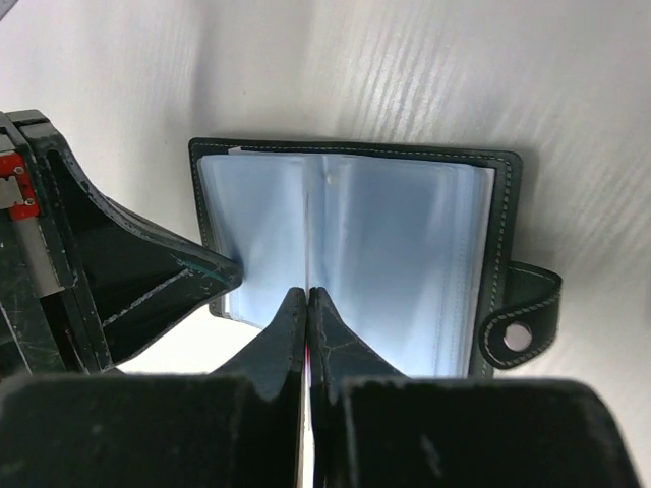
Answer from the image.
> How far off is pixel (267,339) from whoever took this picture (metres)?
Close to 0.097 metres.
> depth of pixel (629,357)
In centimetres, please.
17.1 centimetres or so.
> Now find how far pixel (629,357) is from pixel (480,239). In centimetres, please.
That's roughly 7.3 centimetres.
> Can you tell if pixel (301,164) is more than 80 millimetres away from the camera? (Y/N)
Y
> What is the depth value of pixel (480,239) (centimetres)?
The depth is 16.9 centimetres.
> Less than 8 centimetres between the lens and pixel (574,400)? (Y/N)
Y
